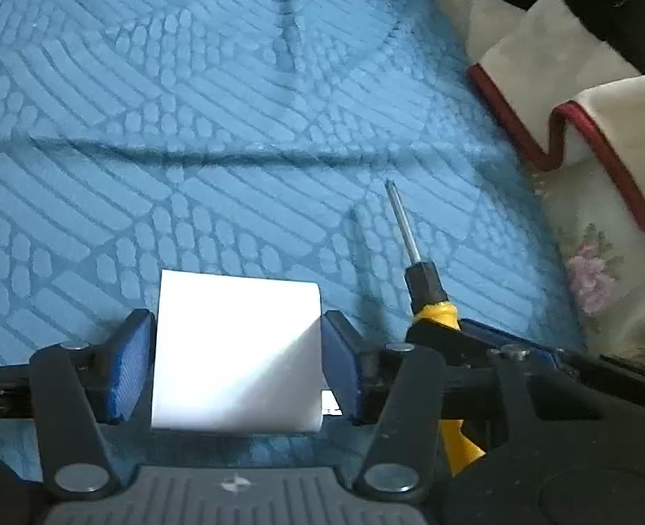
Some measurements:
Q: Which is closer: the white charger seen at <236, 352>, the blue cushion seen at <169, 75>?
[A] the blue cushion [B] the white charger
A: B
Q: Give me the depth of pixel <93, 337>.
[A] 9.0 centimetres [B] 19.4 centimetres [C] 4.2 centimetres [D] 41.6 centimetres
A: B
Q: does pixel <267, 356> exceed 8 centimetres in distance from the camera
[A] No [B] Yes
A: B
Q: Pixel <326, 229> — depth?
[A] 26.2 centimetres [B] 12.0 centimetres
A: A
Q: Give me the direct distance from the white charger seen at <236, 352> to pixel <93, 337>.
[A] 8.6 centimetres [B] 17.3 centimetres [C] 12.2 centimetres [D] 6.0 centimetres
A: A
